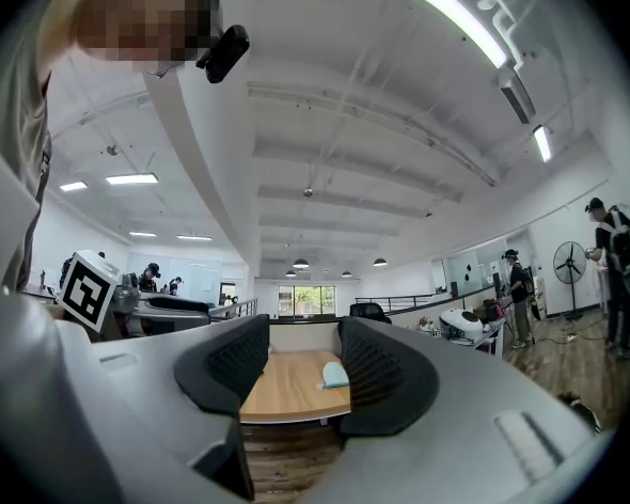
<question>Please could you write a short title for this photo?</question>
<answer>Gripper view of a busy workspace</answer>
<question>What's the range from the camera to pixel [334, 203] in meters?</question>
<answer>4.29 m</answer>
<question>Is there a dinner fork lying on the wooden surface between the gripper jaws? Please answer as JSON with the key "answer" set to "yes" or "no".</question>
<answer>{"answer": "no"}</answer>
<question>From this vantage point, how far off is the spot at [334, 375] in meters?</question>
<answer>0.79 m</answer>
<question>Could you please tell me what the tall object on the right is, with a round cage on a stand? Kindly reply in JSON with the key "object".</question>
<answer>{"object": "standing fan"}</answer>
